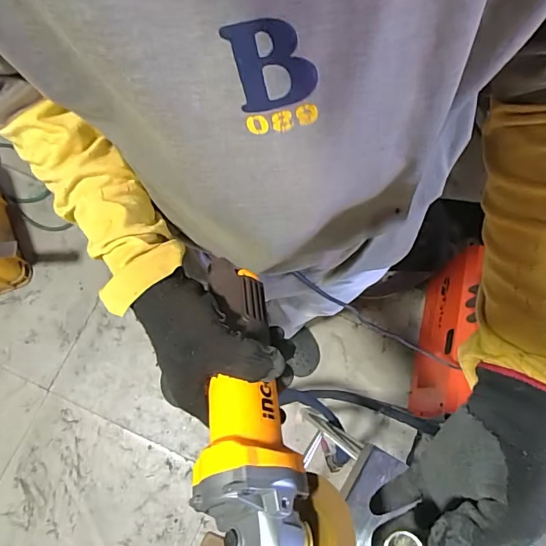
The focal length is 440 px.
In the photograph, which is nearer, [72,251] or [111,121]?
[111,121]

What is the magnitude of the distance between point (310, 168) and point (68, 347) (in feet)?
4.421

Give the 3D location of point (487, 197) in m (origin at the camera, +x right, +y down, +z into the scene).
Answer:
(0.168, -0.058, 0.350)

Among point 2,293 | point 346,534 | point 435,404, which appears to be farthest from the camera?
point 2,293

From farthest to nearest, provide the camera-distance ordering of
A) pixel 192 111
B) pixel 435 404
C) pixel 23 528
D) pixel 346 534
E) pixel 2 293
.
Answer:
pixel 2 293 > pixel 23 528 > pixel 435 404 > pixel 346 534 > pixel 192 111

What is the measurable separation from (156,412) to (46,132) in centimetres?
114.2

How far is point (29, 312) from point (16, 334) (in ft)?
0.264

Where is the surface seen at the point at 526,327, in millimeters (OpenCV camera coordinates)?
(181, 40, 313)

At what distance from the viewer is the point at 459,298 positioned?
1.097m

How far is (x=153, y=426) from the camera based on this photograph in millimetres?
1327

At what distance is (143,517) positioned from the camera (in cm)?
125.6

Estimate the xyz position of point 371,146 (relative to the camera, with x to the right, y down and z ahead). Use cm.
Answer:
(5.8, -7.3, 26.3)

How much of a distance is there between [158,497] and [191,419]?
0.250 metres

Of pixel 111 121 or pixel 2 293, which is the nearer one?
pixel 111 121

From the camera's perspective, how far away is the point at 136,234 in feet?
1.223

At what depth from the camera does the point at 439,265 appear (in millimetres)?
1361

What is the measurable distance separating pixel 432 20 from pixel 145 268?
10.29 inches

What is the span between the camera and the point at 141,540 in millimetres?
1238

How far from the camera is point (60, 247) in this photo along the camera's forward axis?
4.921 ft

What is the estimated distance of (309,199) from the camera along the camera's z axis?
29.1cm

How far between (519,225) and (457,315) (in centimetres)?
82.1

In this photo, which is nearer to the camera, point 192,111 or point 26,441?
point 192,111

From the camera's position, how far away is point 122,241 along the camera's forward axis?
369 millimetres
